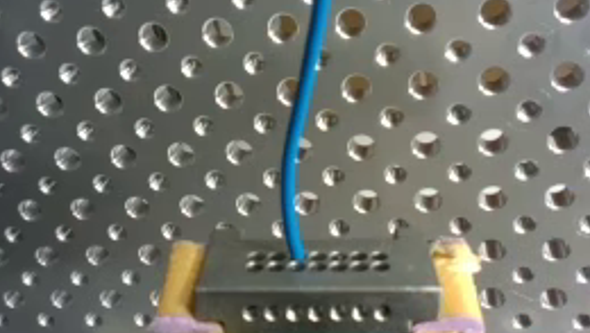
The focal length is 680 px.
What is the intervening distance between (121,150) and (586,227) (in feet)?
0.51

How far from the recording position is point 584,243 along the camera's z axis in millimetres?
220

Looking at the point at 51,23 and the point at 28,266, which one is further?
the point at 28,266

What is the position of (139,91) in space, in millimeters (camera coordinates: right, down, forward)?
(-49, -24, 218)

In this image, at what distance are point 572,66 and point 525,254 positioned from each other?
0.215 ft

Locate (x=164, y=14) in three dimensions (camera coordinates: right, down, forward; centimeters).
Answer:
(-3.9, -4.5, 20.4)

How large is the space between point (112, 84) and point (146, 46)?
1.8cm

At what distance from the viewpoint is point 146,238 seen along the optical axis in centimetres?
24.5

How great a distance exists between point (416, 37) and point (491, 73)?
27 millimetres

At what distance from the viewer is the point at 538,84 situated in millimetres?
197

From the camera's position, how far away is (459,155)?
212 millimetres

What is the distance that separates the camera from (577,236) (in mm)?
219

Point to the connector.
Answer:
(316, 291)

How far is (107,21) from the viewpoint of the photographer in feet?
0.68

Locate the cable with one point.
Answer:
(305, 82)

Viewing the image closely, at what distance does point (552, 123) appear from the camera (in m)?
0.20

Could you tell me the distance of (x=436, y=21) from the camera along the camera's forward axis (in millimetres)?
193

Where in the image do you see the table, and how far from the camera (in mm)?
(563, 105), 199 mm

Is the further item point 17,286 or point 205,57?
point 17,286
